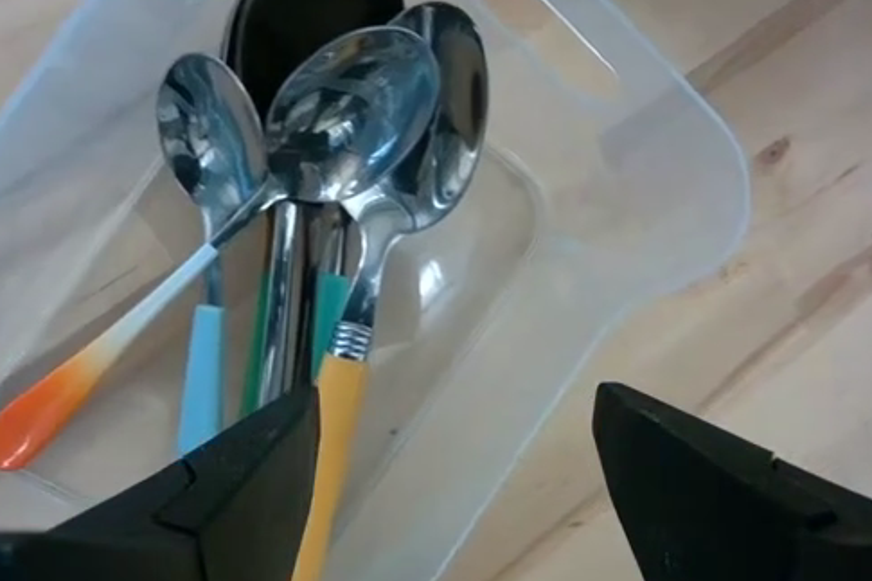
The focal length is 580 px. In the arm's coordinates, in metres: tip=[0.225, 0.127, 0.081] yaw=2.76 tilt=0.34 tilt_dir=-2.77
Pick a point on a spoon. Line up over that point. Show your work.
Spoon: pixel (414, 198)
Where the gripper would land: (367, 330)
Error right in the image ≈ 0.006 m
Error up in the image ≈ 0.042 m
Image right, in the arm's axes = (cos(yaw), sin(yaw)) = (cos(2.76), sin(2.76)) = (-0.928, 0.372)
Image up, in the arm's axes = (-sin(yaw), cos(yaw)) = (-0.372, -0.928)
Move = error right * image right + error up * image up = 0.006 * (-0.928, 0.372) + 0.042 * (-0.372, -0.928) = (-0.021, -0.037) m
Target = tip + move = (0.225, 0.127) + (-0.021, -0.037) = (0.204, 0.090) m
Length of the move = sqrt((-0.021)^2 + (-0.037)^2) = 0.043 m
Lined up to begin with (within 0.02 m)? 0.043 >= 0.02, so no
